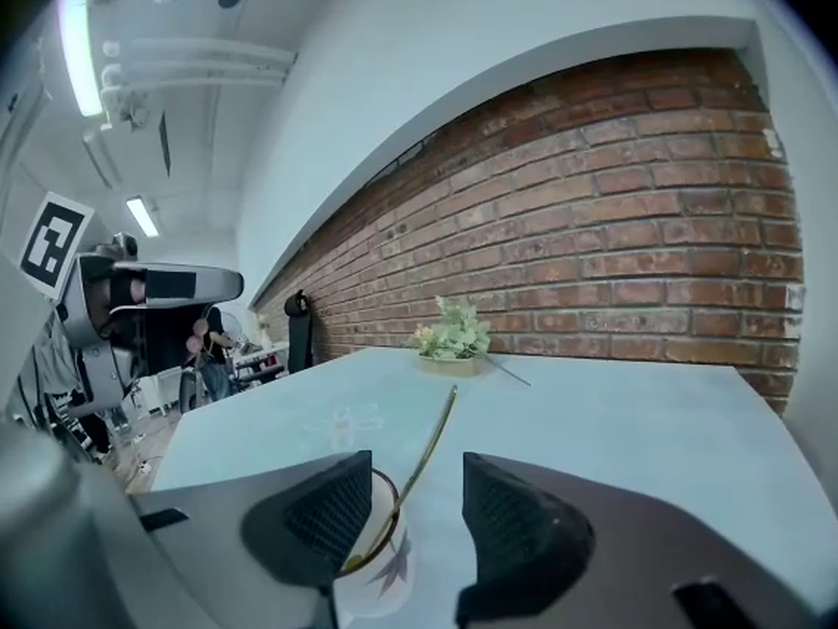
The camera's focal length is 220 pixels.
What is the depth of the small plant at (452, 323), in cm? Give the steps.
Real size ≈ 13.2 cm
Edge pixels: (448, 357), (455, 304)
Apparent size = √((455 − 448)² + (357 − 304)²) = 53 px
Depth = focal length × real size / apparent size = 220 × 13.2 / 53 = 54.8 cm
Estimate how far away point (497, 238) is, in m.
0.520
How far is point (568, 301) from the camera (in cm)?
44.6
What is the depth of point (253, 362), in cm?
148.3
